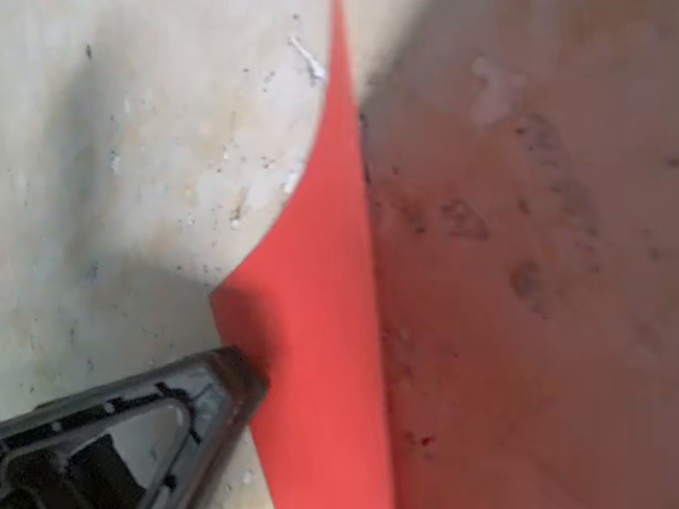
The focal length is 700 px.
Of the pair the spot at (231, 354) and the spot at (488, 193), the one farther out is the spot at (231, 354).
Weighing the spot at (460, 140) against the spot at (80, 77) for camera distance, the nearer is the spot at (460, 140).
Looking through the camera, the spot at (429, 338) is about 15 cm away.
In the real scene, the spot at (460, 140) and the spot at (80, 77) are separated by 19 cm, point to point.
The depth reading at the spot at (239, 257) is 20 cm.
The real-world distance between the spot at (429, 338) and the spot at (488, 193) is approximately 3 cm.
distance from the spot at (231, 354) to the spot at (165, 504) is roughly 4 cm
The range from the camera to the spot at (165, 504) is 18 cm.
